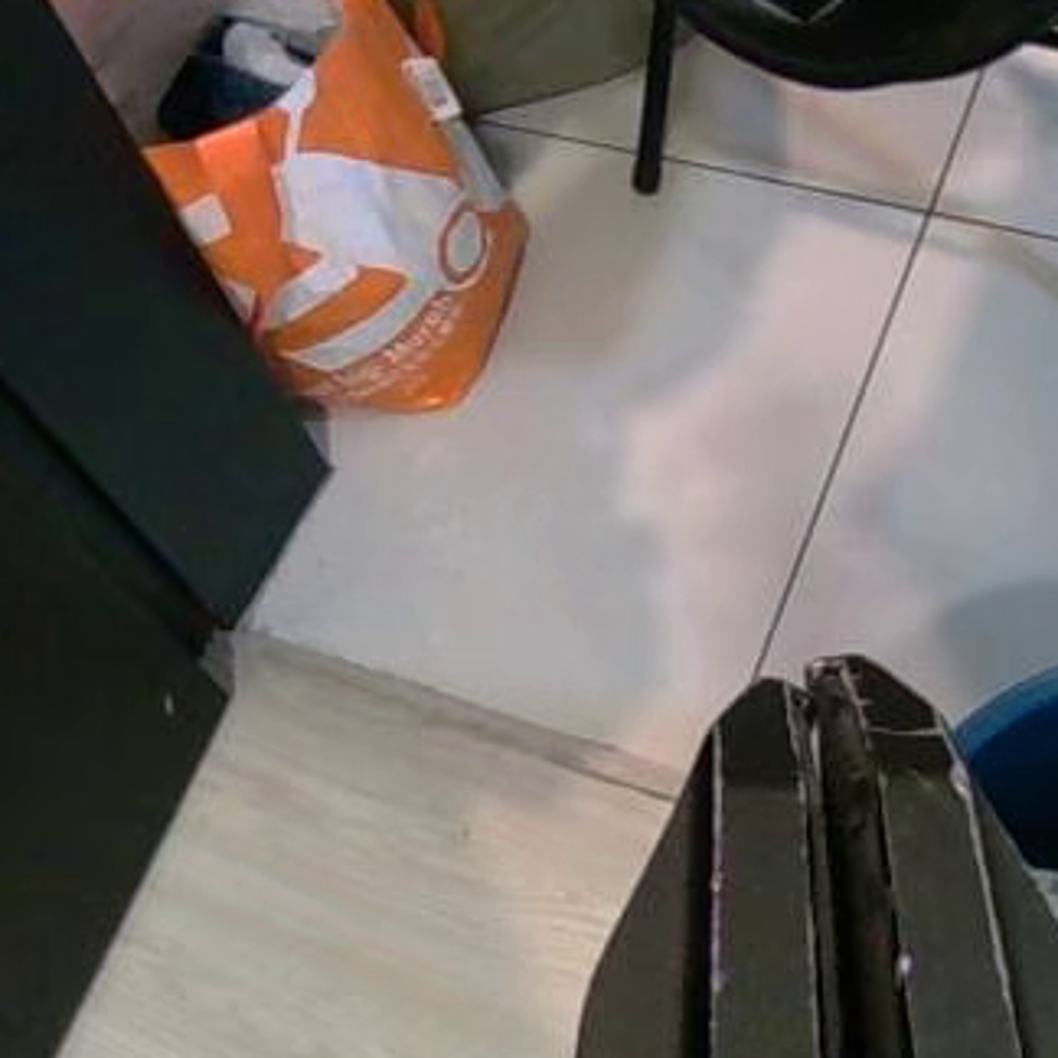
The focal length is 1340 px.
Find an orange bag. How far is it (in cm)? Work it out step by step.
Location: (351, 217)
Edges: (179, 215), (434, 63)
Size in the image = √((434 − 179)² + (215 − 63)²) = 297 px
Physical size ≈ 18.3 cm
Distance from the camera = focal length × physical size ÷ size in the image = 1340 × 18.3 ÷ 297 = 82.6 cm
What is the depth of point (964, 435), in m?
0.95
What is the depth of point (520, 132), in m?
1.13
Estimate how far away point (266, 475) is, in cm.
90.0
